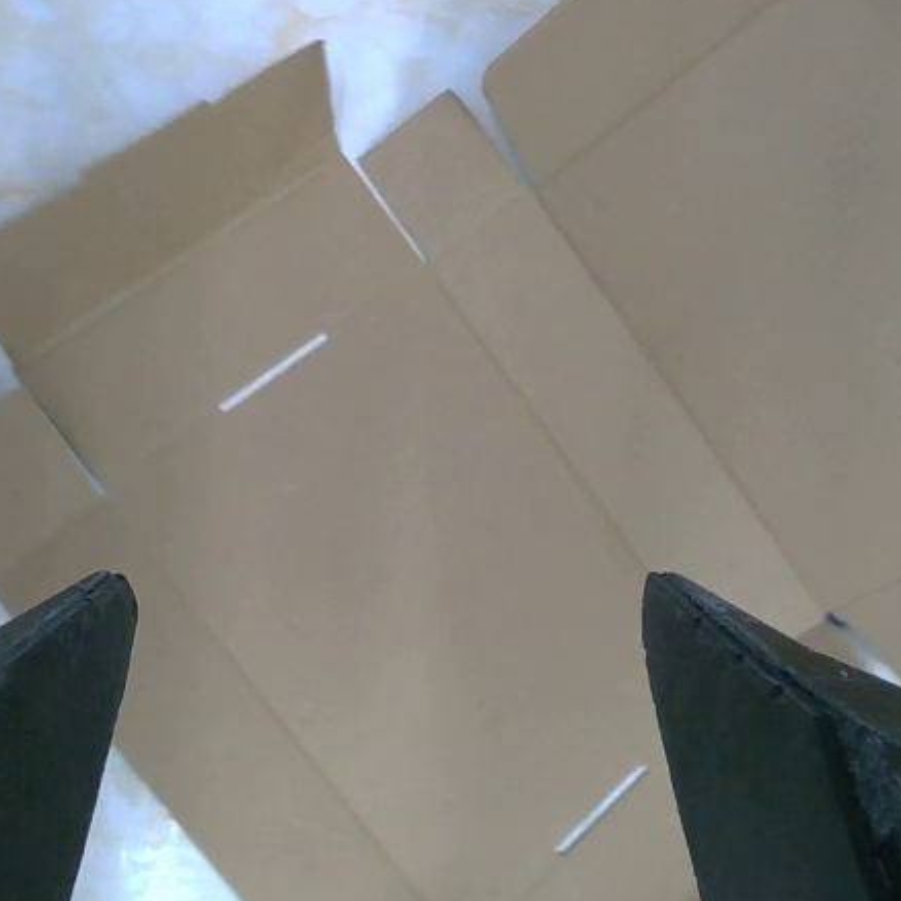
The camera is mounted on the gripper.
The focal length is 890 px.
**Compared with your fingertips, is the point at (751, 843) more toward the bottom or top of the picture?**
bottom

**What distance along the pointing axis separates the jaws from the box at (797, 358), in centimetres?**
21.8

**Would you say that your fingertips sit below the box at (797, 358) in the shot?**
yes

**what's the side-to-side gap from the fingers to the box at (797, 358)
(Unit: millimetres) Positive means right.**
+185

